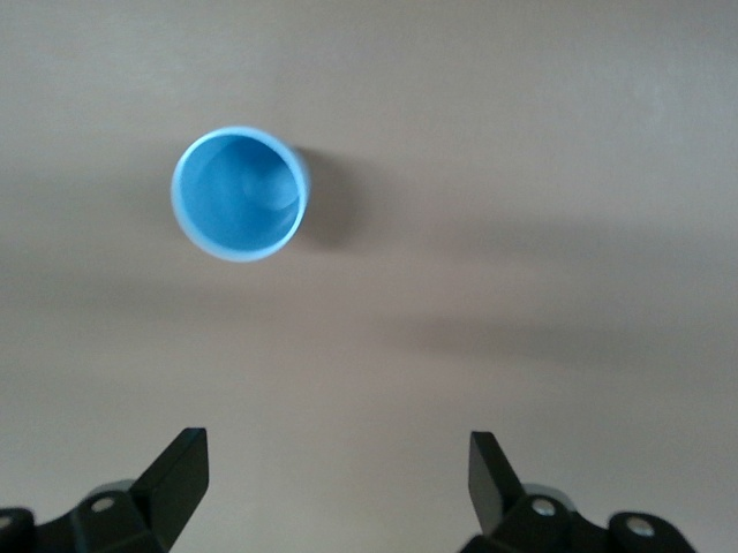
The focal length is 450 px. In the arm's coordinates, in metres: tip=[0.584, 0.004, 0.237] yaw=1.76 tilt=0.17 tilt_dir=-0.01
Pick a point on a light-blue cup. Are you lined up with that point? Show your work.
Light-blue cup: pixel (239, 181)
Where the gripper would land: (365, 272)
Error right in the picture: about -0.100 m
Error up in the picture: about 0.078 m
Picture right, in the arm's axes = (cos(yaw), sin(yaw)) = (cos(1.76), sin(1.76)) = (-0.188, 0.982)
Picture up, in the arm's axes = (-sin(yaw), cos(yaw)) = (-0.982, -0.188)
Move = error right * picture right + error up * picture up = -0.100 * (-0.188, 0.982) + 0.078 * (-0.982, -0.188) = (-0.058, -0.113) m
New position = tip + move = (0.584, 0.004) + (-0.058, -0.113) = (0.526, -0.109) m
Distance to move = sqrt((-0.058)^2 + (-0.113)^2) = 0.127 m
Lined up (within 0.02 m)? 0.127 >= 0.02, so no
